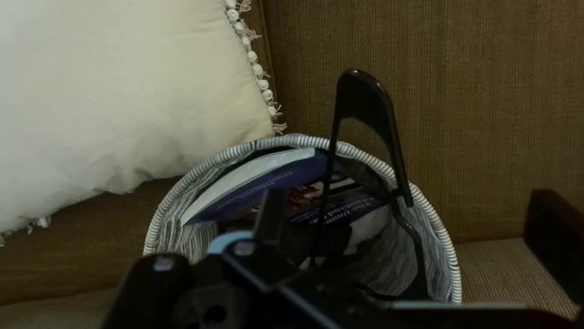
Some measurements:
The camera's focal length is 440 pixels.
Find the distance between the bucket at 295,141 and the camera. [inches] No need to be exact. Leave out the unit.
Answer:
15
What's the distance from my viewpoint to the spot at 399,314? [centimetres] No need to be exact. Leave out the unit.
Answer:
9
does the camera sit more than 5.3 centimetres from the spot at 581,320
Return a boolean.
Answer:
true
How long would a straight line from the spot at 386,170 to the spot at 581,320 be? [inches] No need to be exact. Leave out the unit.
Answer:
11
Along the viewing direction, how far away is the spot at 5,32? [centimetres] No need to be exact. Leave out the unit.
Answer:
48
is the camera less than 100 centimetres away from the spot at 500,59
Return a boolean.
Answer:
true
